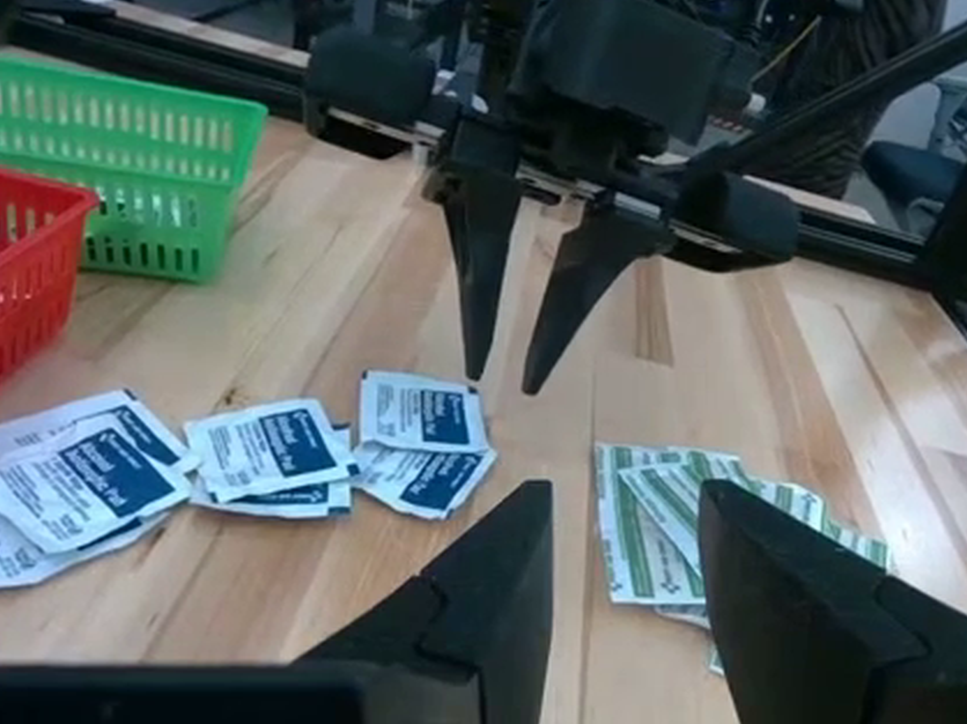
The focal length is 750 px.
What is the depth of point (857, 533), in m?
0.319
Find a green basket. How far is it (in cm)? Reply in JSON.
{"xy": [149, 142], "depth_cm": 39.1}
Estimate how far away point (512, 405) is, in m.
0.333
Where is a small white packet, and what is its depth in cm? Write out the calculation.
Pixel: (267, 447)
Edge pixels: (203, 461), (333, 436)
Apparent size = sqrt((333 - 203)^2 + (461 - 436)^2) = 132 px
Physical size ≈ 4.5 cm
Distance = focal length * physical size / apparent size = 750 * 4.5 / 132 = 25.6 cm
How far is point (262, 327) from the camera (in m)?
0.336
